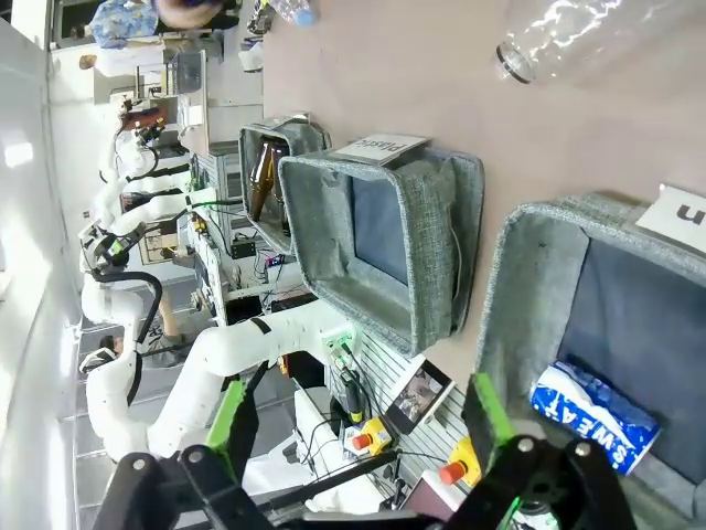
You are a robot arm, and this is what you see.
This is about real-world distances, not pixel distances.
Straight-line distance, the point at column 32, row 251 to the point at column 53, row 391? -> 5.0 feet.
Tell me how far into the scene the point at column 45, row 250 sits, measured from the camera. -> 12.2 feet.
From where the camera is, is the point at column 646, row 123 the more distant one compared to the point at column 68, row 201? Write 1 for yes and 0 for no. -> 0
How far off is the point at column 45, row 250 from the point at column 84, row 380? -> 5.3 feet.
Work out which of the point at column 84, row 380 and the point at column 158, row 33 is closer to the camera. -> The point at column 158, row 33.
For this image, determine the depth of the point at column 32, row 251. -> 10.8 feet.
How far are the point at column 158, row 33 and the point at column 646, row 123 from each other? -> 13.4 feet.
